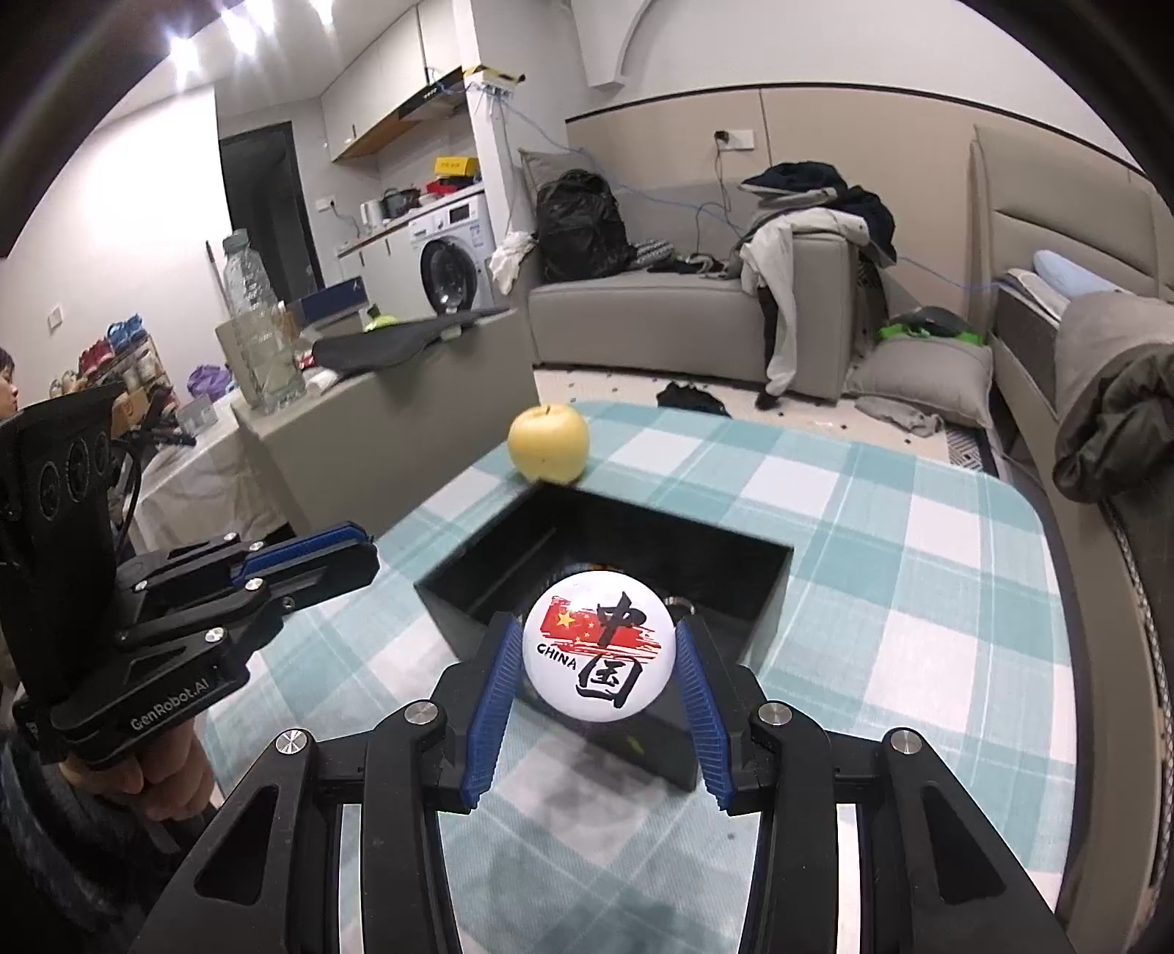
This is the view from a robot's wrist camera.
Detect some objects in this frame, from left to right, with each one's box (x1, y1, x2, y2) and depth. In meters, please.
1. clear plastic bottle: [223, 229, 306, 414]; 0.371 m
2. white washing machine: [406, 192, 495, 315]; 1.806 m
3. black open box: [416, 483, 793, 790]; 0.251 m
4. yellow box: [434, 156, 479, 177]; 1.695 m
5. white garment: [489, 230, 535, 294]; 1.494 m
6. yellow apple: [507, 404, 589, 484]; 0.382 m
7. gray sofa: [509, 185, 858, 401]; 1.332 m
8. gray pillow: [517, 148, 599, 205]; 1.520 m
9. black backpack: [536, 170, 635, 282]; 1.399 m
10. white garment: [740, 207, 870, 396]; 0.996 m
11. gray pillow: [846, 337, 993, 429]; 0.961 m

